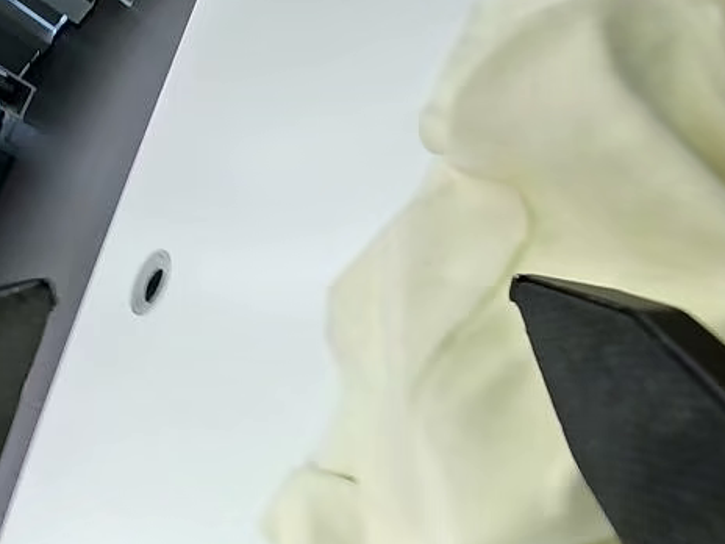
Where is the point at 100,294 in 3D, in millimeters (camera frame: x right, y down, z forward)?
(-284, 24, 489)

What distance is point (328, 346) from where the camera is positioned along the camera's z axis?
0.864 ft

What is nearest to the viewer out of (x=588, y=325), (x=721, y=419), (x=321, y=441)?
(x=721, y=419)

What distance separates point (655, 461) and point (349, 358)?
19.1 cm

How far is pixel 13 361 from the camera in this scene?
80mm

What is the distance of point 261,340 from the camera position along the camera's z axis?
304 millimetres

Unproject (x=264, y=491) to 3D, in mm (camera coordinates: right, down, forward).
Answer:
(-53, 120, 251)

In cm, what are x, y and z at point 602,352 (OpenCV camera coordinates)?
(3.6, 1.2, 7.5)

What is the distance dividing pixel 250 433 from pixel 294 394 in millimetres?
40

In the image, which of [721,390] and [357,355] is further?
[357,355]

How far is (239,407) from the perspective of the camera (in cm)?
29.2

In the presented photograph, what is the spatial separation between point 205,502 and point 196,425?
0.053m

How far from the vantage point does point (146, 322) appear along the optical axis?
16.23 inches

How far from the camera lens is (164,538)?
28.5 cm

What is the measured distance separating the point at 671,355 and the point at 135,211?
1.784 feet

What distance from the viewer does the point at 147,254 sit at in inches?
18.13

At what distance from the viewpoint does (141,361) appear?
1.286 ft

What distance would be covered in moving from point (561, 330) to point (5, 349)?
0.098 m

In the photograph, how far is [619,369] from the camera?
0.071m

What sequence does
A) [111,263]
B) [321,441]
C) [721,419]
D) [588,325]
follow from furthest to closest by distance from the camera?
1. [111,263]
2. [321,441]
3. [588,325]
4. [721,419]

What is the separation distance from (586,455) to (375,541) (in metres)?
0.146

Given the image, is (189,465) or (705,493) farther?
(189,465)
